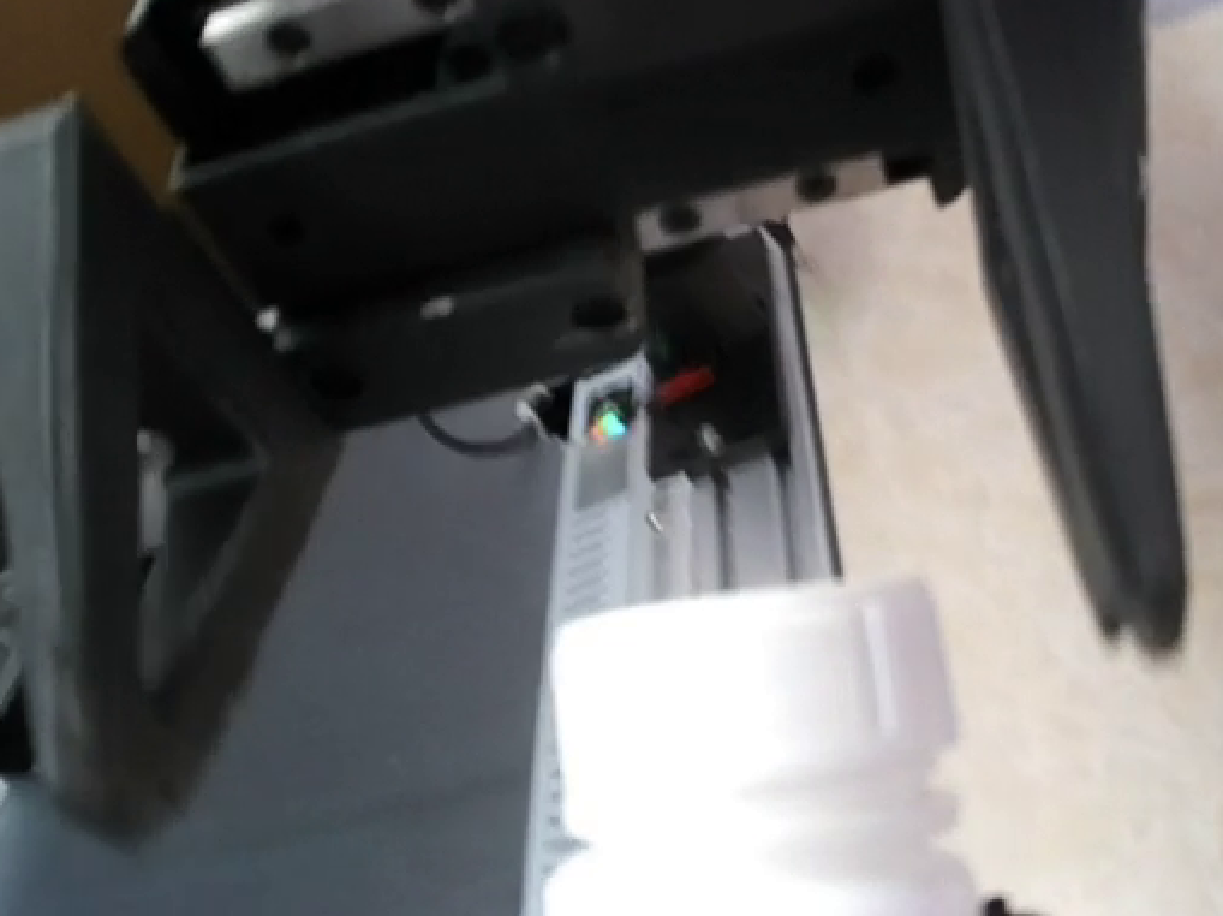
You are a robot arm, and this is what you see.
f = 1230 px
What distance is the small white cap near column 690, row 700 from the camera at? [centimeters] 7.6 cm
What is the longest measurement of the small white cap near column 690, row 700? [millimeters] 28 mm
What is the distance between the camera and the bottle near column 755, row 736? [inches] 3.0 in
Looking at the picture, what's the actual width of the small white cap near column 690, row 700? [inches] 0.5 in
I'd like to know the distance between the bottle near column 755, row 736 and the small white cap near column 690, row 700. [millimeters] 5 mm
